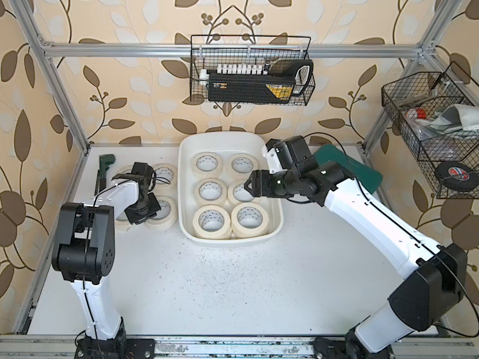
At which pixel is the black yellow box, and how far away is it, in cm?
(278, 83), 84.5 cm
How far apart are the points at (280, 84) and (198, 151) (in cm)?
45.1
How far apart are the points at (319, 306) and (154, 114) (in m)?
0.861
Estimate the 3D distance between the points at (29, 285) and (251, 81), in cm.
90.9
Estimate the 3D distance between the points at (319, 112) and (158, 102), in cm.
61.4
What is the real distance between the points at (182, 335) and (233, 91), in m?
0.688
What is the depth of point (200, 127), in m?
1.198
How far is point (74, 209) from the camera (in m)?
0.538
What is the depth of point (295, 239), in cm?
97.3
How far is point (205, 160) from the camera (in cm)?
115.6
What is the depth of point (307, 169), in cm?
62.2
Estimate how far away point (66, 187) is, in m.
1.157
